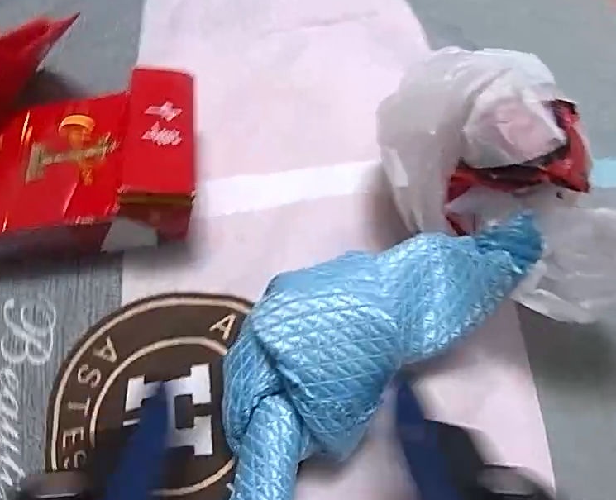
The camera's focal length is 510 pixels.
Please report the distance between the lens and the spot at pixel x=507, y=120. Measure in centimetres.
13
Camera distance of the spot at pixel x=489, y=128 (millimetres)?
134
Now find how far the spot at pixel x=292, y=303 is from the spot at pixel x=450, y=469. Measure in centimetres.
6
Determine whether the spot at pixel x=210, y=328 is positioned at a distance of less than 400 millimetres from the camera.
yes
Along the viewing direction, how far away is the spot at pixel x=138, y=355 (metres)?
0.15
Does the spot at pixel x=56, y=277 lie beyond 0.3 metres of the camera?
no
